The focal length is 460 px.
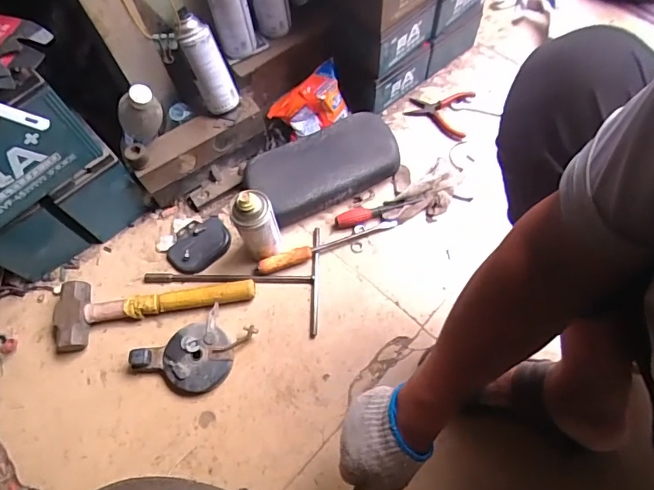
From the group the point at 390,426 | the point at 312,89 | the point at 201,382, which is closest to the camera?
the point at 390,426

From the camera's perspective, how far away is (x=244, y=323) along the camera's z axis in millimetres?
779

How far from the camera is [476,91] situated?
97.2 centimetres

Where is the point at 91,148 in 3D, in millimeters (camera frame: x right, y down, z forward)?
(-365, -150, 710)

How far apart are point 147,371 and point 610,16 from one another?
4.087 ft

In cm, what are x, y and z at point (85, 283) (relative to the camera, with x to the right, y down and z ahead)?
(-41.8, 6.6, 79.2)

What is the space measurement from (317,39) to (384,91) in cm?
17.4

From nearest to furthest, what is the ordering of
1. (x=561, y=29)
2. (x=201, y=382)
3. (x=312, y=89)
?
(x=201, y=382)
(x=312, y=89)
(x=561, y=29)

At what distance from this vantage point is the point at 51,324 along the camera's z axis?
2.614ft

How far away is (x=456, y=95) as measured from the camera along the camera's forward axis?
3.197 ft

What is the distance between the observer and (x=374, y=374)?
74.7 centimetres

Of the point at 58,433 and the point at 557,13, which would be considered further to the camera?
the point at 557,13

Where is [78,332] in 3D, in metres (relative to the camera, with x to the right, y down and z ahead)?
(-0.410, 0.144, 0.755)

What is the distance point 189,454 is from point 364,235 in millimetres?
462

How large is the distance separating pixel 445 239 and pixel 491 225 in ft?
0.300

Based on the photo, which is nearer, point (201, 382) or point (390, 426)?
point (390, 426)

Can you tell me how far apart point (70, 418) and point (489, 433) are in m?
0.692

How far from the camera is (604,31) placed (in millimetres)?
410

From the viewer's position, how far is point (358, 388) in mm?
739

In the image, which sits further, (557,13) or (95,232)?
(557,13)

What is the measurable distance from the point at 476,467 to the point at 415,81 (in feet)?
2.468

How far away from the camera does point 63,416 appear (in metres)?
0.743

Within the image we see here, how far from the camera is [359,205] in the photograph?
0.871m
